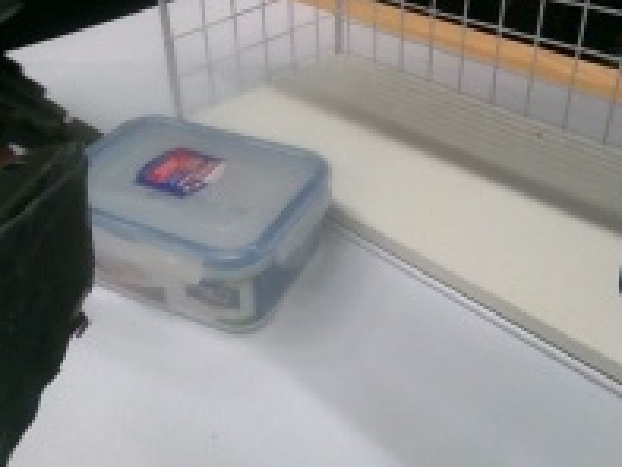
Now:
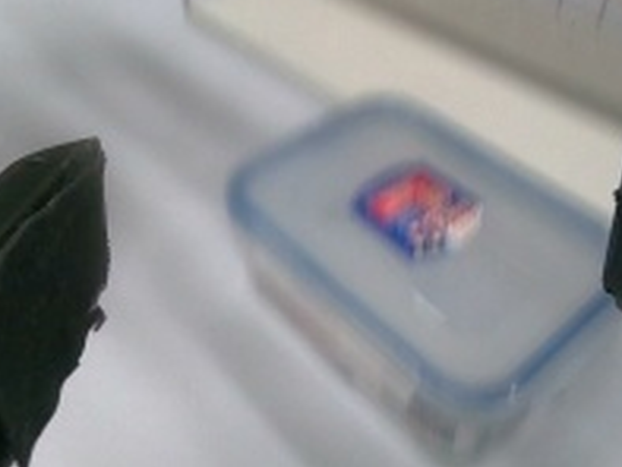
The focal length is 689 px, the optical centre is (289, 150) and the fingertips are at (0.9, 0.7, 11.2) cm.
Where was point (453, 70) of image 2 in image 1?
[432, 179]
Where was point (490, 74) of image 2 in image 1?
[468, 180]
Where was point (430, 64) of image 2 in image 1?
[411, 174]
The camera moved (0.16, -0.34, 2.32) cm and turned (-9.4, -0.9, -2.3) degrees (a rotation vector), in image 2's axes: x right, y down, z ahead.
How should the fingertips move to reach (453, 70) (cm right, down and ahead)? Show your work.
In image 1: (432, 179)
Lens distortion: small
Without the rotation = (432, 179) rotated by (9.4, 0.9, 2.3) degrees = (445, 71)
Shift in x = 445 − 453 = -8 px, too small to triangulate
Depth by eye ≈ 36.1 cm
Right of the camera = (x − centre x) × depth ÷ focal length = (453 − 289) × 36.1 ÷ 689 = 8.6 cm
Down from the camera = (y − centre y) × depth ÷ focal length = (70 − 150) × 36.1 ÷ 689 = -4.2 cm
From the fingertips = (right, down, depth) − fingertips = (8.6, -4.2, 36.1) − (0.9, 0.7, 11.2) = (7.7, -4.9, 24.9) cm
Between the fingers? no
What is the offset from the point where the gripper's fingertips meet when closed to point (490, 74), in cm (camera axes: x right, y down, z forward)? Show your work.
In image 1: (468, 180)
Lens distortion: small
Without the rotation = (468, 180) rotated by (9.4, 0.9, 2.3) degrees = (482, 74)
Shift in x = 482 − 490 = -8 px, too small to triangulate
Depth by eye ≈ 35.6 cm
Right of the camera = (x − centre x) × depth ÷ focal length = (490 − 289) × 35.6 ÷ 689 = 10.4 cm
Down from the camera = (y − centre y) × depth ÷ focal length = (74 − 150) × 35.6 ÷ 689 = -3.9 cm
From the fingertips = (right, down, depth) − fingertips = (10.4, -3.9, 35.6) − (0.9, 0.7, 11.2) = (9.5, -4.6, 24.4) cm
Between the fingers? no
